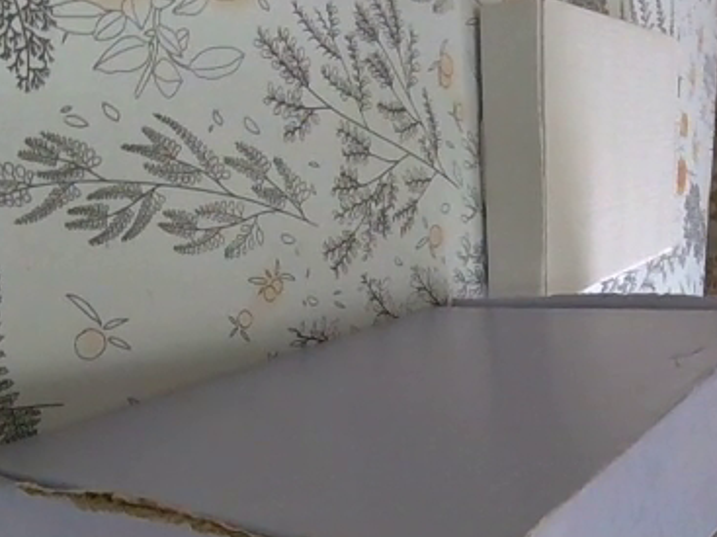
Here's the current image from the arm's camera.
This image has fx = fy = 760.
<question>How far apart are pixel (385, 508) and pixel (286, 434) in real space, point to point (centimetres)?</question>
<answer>4.8</answer>
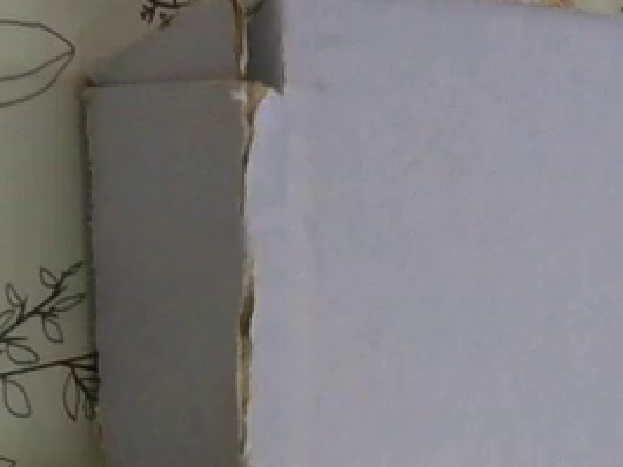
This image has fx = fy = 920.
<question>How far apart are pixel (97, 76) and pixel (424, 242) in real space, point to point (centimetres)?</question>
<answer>3.8</answer>
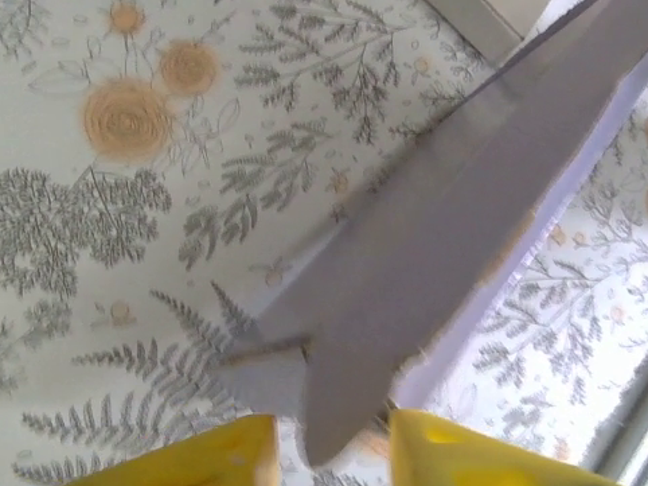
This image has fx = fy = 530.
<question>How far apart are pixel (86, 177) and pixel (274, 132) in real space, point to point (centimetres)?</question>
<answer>9.5</answer>
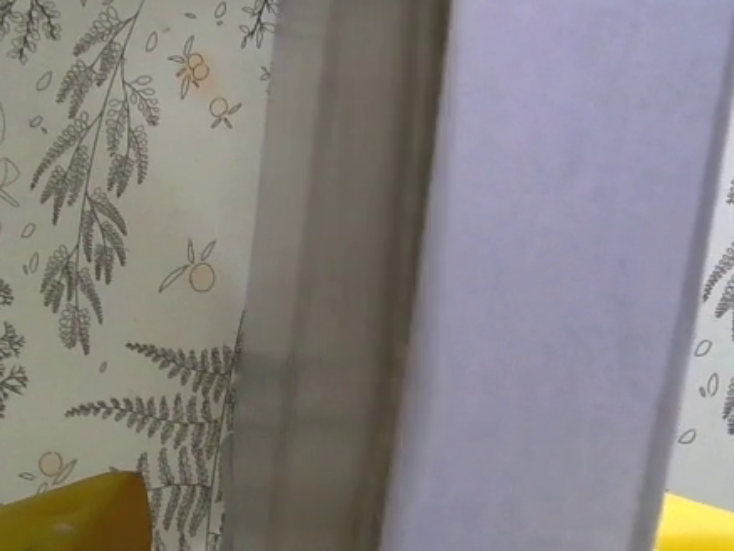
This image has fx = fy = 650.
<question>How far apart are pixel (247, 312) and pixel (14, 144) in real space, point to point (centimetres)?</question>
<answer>9.3</answer>
